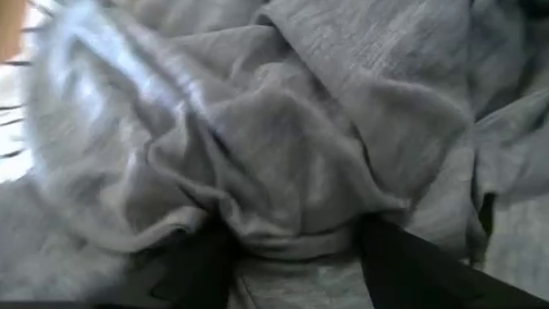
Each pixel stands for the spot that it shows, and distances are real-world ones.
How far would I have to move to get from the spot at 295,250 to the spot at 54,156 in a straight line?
approx. 0.078 metres

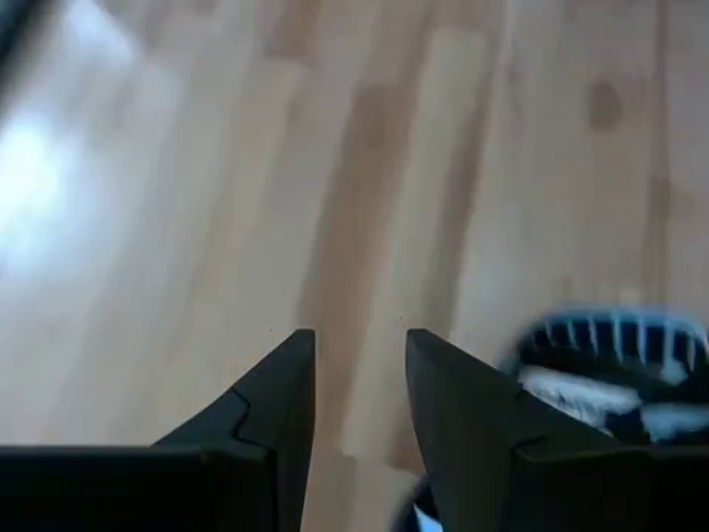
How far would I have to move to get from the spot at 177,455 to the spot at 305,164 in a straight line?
approx. 0.289 metres

